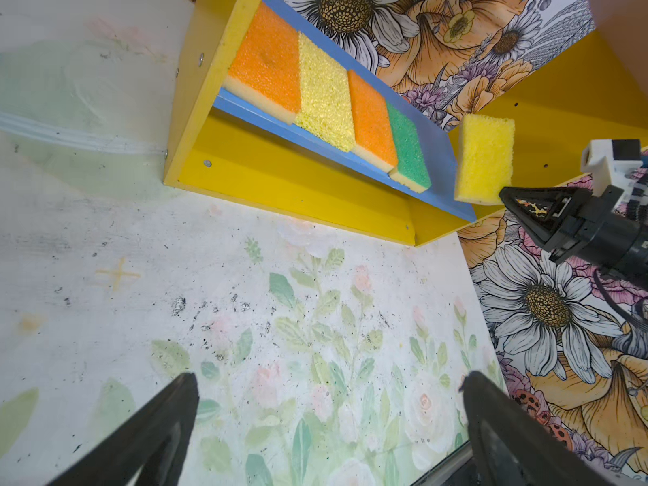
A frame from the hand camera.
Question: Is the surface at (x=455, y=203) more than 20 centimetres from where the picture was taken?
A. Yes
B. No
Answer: A. Yes

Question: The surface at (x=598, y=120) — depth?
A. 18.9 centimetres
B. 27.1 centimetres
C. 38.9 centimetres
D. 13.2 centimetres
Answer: C. 38.9 centimetres

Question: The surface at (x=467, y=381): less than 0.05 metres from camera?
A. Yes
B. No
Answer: B. No

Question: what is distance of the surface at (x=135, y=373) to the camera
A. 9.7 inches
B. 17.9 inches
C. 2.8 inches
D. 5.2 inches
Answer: A. 9.7 inches

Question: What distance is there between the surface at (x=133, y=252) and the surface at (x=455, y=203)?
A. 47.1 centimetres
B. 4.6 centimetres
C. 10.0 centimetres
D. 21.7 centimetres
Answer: A. 47.1 centimetres

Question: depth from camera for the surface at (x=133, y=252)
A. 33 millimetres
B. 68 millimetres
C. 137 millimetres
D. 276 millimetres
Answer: D. 276 millimetres

